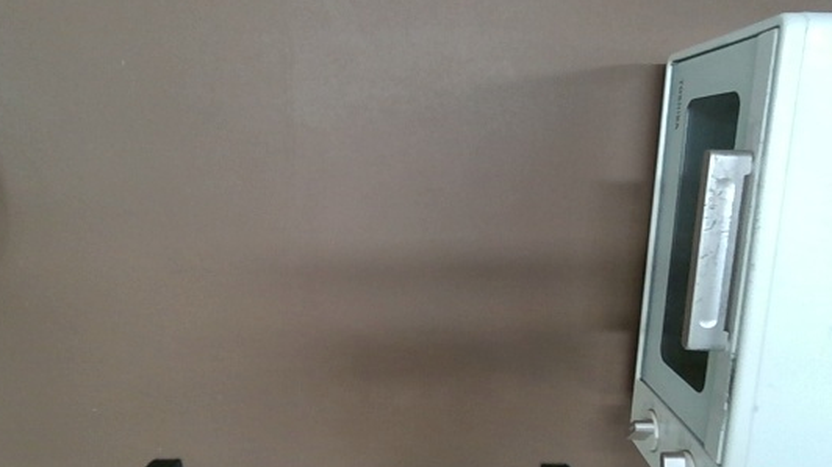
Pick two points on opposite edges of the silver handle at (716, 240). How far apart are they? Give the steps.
Real size ~ 12.9 cm
Edges: (701, 349), (729, 152)
Size in the image = sqrt((729 - 701)**2 + (349 - 152)**2) = 199 px
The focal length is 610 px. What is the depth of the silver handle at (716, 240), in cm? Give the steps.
Distance = focal length * real size / size in the image = 610 * 12.9 / 199 = 39.5 cm
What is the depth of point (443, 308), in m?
0.597
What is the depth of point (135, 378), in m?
0.616
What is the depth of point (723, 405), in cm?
38.7
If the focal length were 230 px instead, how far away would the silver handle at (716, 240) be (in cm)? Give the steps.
Distance = focal length * real size / size in the image = 230 * 12.9 / 199 = 14.9 cm
